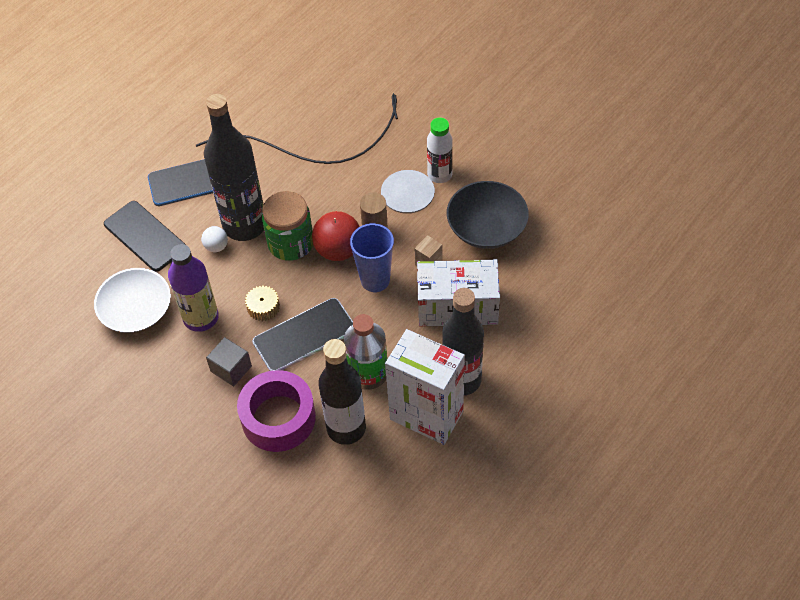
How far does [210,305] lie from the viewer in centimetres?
190.2

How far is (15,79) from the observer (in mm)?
2252

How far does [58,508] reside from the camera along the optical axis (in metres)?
1.780

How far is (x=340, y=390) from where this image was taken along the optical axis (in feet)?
5.559

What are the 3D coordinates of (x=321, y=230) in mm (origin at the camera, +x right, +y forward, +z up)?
(-126, 1955, 112)

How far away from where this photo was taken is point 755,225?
79.44 inches

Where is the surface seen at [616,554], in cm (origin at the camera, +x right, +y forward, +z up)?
(30.5, 171.5, -35.9)

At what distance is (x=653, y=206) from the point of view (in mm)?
2046

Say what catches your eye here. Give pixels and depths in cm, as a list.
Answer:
- phone (179, 183): 209.4 cm

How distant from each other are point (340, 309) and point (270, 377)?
18.0cm

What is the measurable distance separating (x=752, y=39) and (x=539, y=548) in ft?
3.560

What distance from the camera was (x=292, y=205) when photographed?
194.8 centimetres

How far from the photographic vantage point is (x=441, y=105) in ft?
7.165

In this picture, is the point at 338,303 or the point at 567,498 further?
the point at 338,303

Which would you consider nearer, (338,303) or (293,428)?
(293,428)

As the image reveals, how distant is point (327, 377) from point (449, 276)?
30.3 cm

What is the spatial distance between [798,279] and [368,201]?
704 millimetres

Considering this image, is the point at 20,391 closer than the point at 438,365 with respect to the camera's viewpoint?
No
